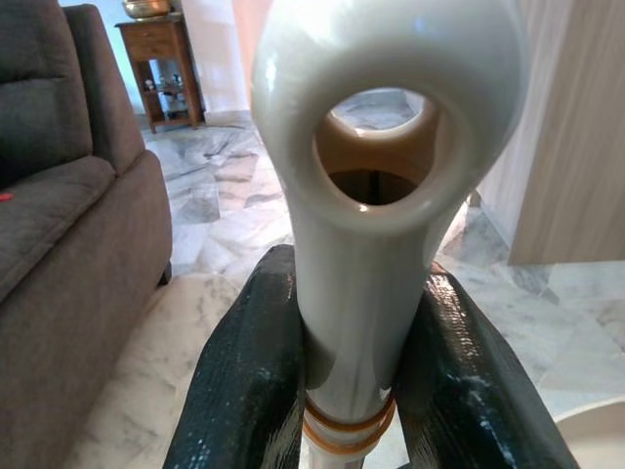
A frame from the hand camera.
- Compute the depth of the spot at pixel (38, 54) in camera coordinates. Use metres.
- 0.810 m.
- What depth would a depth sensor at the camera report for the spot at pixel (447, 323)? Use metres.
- 0.063 m.
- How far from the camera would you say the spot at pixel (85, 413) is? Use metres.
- 0.814 m.
